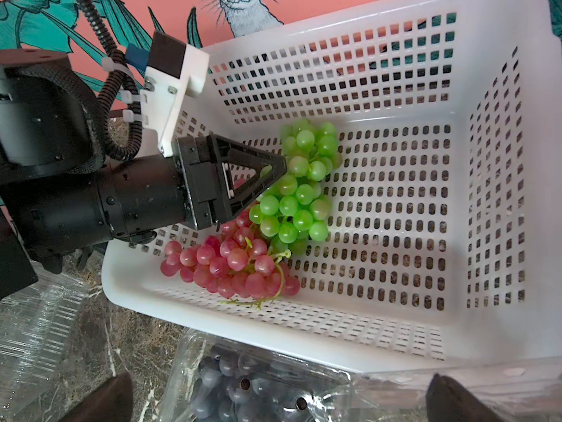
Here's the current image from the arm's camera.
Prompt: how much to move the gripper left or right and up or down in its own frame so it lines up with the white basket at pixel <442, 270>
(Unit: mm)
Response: 144 millimetres right / 67 millimetres down

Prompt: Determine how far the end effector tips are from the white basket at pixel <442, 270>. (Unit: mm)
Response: 223 millimetres

